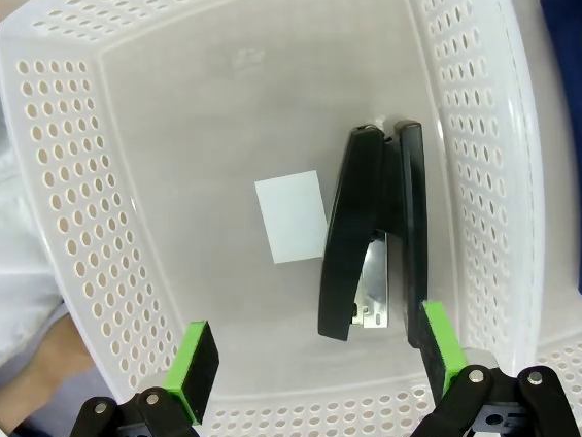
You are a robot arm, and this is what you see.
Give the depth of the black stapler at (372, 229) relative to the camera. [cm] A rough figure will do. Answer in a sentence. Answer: From the viewpoint of this photo, the black stapler at (372, 229) is 18 cm away.
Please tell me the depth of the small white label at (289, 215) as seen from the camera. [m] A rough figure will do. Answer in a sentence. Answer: The small white label at (289, 215) sits 0.21 m from the camera.
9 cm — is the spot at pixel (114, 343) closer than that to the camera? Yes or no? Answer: No
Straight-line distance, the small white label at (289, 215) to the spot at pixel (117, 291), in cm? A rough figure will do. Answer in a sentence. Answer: The actual distance between the small white label at (289, 215) and the spot at pixel (117, 291) is close to 11 cm.
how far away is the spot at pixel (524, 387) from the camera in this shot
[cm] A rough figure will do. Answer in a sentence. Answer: The distance from the camera to the spot at pixel (524, 387) is 8 cm.
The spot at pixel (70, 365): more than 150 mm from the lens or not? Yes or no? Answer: Yes
